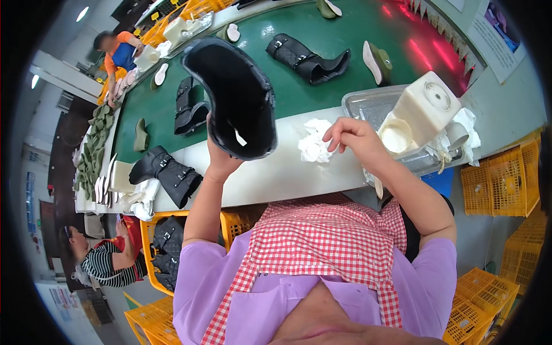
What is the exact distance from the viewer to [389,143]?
1.283 ft

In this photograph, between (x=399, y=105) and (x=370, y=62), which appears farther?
(x=370, y=62)

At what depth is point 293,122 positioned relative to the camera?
515 mm

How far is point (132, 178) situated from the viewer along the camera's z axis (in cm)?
51.9

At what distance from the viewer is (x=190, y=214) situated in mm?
353

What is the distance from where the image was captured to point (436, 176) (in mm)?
627

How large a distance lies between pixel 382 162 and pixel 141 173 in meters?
0.792

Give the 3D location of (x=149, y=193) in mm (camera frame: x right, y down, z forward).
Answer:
(-587, 98, 617)

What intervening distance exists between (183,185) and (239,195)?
0.672 ft

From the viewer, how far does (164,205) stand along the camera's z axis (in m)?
0.627

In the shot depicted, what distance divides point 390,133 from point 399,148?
0.160 feet

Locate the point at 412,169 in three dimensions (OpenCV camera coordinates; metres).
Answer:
(0.371, -0.005, 0.405)

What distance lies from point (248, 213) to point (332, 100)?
0.601 metres

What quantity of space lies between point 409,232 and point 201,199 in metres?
0.502

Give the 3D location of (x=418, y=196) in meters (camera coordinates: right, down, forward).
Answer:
(0.247, 0.046, 0.250)

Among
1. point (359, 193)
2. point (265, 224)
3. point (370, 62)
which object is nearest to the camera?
point (265, 224)

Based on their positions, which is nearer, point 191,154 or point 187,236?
point 187,236

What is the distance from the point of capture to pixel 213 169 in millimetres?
325

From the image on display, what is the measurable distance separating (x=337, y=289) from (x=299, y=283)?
0.054 metres

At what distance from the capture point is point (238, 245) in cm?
29.2

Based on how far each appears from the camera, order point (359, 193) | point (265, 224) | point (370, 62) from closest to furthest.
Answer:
point (265, 224)
point (370, 62)
point (359, 193)

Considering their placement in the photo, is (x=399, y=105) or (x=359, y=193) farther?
(x=359, y=193)

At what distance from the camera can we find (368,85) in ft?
1.744
